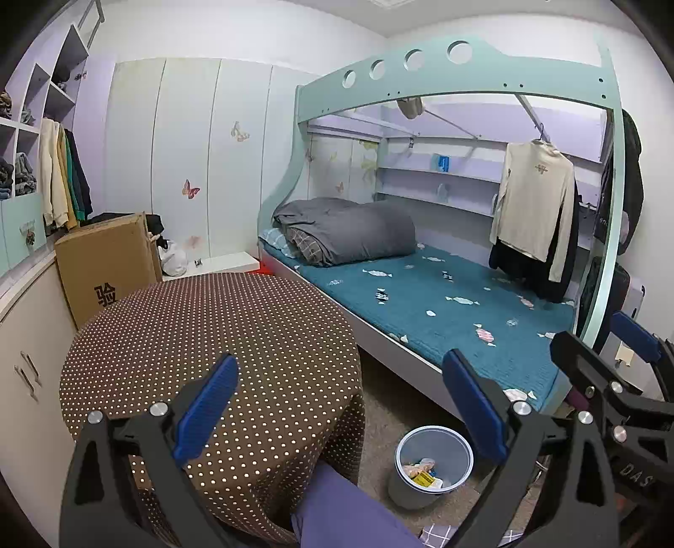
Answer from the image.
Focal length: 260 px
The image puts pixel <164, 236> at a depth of 1.426 m.
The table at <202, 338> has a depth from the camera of 0.391 m.
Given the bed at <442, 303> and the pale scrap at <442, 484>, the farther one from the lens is the bed.
